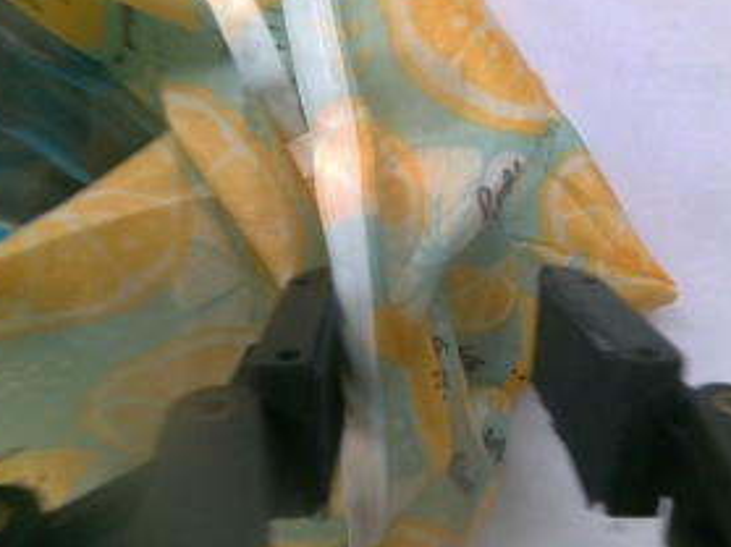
Q: Need depth of pixel (645, 134) from the camera.
A: around 0.172 meters
Q: Need depth of the pale strap at (341, 160) from the camera.
A: around 0.090 meters
Q: Need depth of pixel (402, 108) from the camera.
A: around 0.099 meters
Q: Need depth of pixel (404, 302) from the camera.
A: around 0.092 meters
Q: Need depth of pixel (653, 372) from the camera.
A: around 0.068 meters
Q: Need depth of pixel (365, 341) from the camera.
A: around 0.088 meters
Q: Which object lies further away from the lens, pixel (499, 524) or pixel (148, 503)?
A: pixel (499, 524)
Q: I'd like to know the distance between the pale strap at (341, 160) and pixel (645, 134).
A: around 0.125 meters
